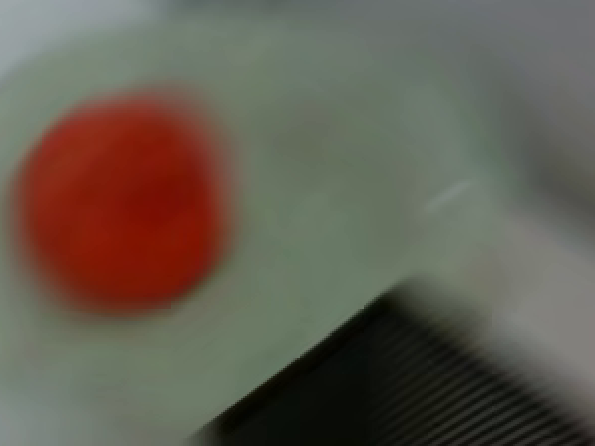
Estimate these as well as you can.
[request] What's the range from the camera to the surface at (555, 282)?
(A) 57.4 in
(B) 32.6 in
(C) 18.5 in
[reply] (C)
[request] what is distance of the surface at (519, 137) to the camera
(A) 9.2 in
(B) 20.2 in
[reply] (B)
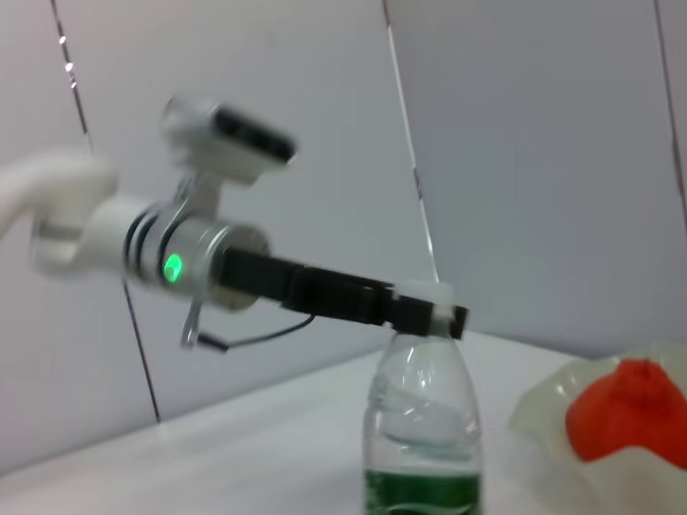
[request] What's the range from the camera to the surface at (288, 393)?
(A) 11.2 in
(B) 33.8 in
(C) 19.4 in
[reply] (B)
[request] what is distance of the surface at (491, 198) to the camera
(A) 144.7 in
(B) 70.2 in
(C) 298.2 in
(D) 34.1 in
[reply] (D)
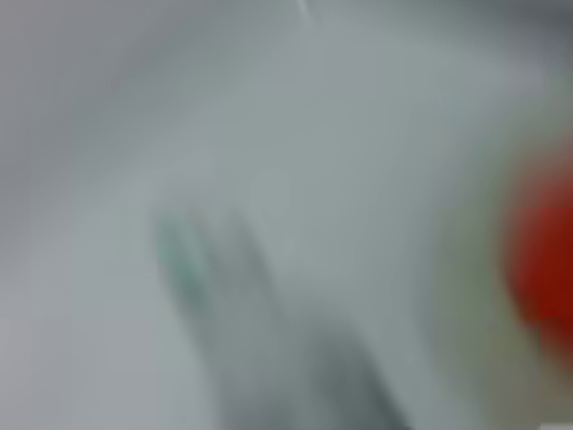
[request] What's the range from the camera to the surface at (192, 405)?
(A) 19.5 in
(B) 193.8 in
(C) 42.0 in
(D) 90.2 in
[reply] (A)
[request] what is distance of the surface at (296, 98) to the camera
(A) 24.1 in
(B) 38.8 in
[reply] (A)
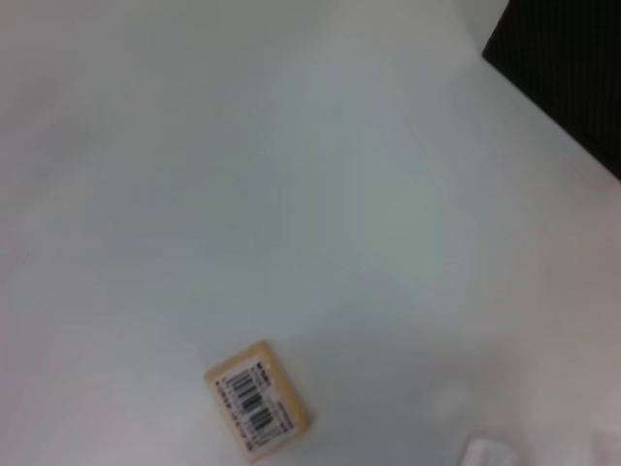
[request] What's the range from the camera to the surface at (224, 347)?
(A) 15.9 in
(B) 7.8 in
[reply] (B)
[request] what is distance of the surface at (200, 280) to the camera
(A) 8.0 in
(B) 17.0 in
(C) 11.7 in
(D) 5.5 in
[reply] (A)
